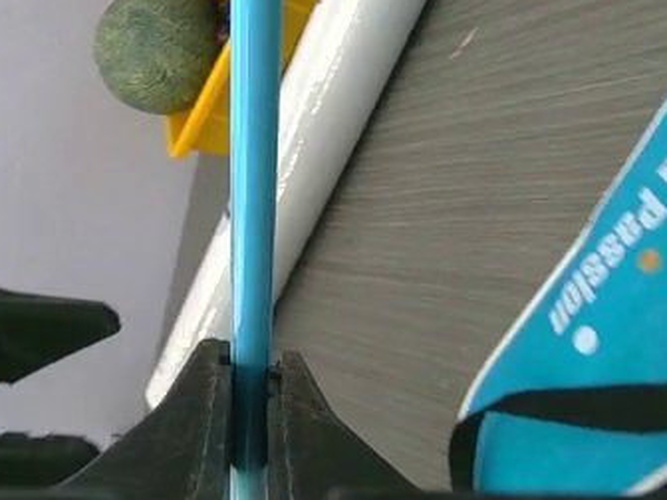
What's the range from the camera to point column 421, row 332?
~45.1 centimeters
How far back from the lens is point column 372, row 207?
~52.3 centimeters
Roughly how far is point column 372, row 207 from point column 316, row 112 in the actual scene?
~7.3 centimeters
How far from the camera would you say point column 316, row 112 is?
~51.6 centimeters
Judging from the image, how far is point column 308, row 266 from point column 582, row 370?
~30.1 centimeters
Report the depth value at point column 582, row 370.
~30.6 centimeters
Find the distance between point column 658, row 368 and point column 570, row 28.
~19.5 centimeters
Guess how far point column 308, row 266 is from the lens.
~58.2 centimeters
